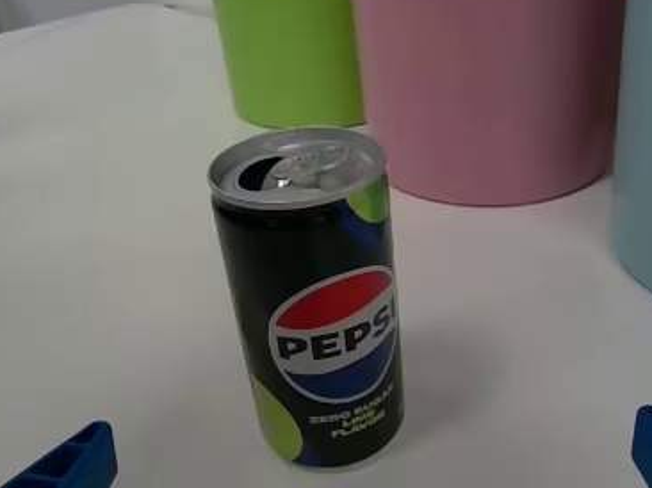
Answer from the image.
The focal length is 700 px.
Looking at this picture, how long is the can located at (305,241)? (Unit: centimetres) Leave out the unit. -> 11.1
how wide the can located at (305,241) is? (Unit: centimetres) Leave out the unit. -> 4.8
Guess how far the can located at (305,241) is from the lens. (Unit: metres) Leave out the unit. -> 0.188
